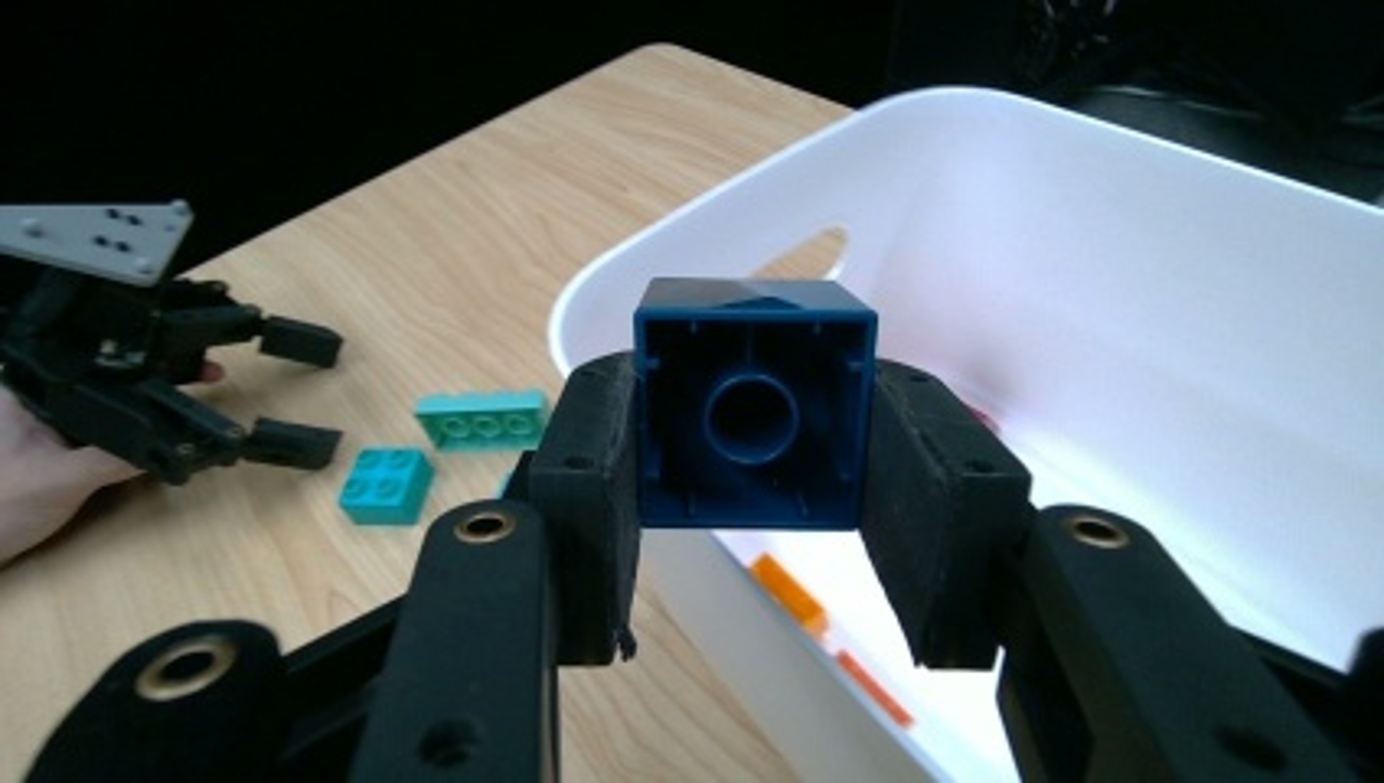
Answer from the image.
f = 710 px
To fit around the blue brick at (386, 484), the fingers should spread 37 millimetres.
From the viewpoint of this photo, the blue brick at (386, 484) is 323 millimetres away.
